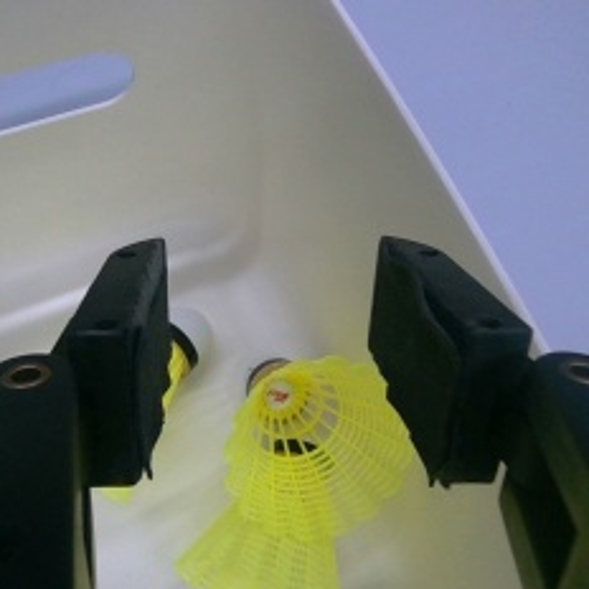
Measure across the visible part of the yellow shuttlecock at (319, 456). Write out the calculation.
Actual size ≈ 7.6 cm
Endpoints: (319, 359), (319, 536)
Size in pixels = 536 − 359 = 177 px
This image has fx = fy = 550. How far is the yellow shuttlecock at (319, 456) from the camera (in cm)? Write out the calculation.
Distance from the camera = focal length × actual size ÷ size in pixels = 550 × 7.6 ÷ 177 = 23.6 cm
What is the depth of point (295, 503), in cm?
23.7
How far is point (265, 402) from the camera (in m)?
0.241
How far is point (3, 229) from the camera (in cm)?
22.9
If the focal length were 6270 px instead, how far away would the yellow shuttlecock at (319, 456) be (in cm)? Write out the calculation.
Distance from the camera = focal length × actual size ÷ size in pixels = 6270 × 7.6 ÷ 177 = 269.2 cm
